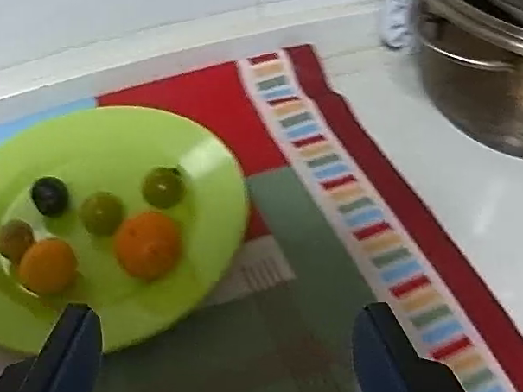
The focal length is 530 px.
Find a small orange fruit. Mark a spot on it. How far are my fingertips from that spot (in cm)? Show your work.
Where the fingertips would meet: pixel (231, 316), depth ≈ 12.9 cm
Small orange fruit: pixel (47, 268), depth ≈ 30.0 cm
Ahead = object depth − fingertip depth = 30.0 − 12.9 = 17.1 cm
Right of the fingertips ≈ -10.7 cm
Down from the fingertips ≈ 2.1 cm
Straight-line distance = √(ahead² + right² + down²) = √(17.1² + (-10.7)² + 2.1²) = 20.3 cm
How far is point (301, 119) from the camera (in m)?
0.423
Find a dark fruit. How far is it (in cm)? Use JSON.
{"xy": [47, 193], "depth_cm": 34.8}
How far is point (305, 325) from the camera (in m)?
0.295
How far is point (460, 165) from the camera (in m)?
0.380
